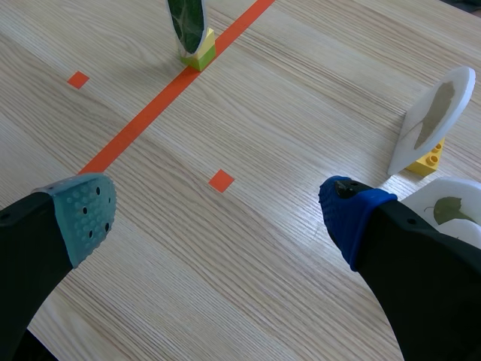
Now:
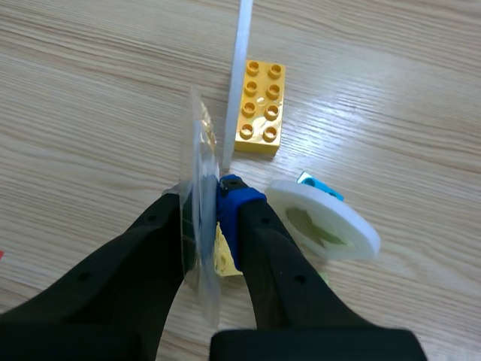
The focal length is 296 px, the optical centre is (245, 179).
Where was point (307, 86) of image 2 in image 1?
[455, 139]
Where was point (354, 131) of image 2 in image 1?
out of view
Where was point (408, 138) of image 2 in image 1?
out of view
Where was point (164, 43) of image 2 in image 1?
[359, 83]
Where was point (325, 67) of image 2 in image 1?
[471, 131]
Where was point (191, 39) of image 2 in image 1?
[378, 86]
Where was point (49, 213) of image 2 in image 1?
[266, 165]
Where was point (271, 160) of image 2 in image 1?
[421, 180]
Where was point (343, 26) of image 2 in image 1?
out of view
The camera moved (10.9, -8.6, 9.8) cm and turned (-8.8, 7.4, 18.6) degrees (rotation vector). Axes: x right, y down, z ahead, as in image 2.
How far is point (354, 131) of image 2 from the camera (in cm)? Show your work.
Match in image 1: out of view, so can't triangulate
Depth: about 23.3 cm
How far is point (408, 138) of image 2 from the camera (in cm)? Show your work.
Match in image 1: out of view, so can't triangulate
Depth: about 23.3 cm
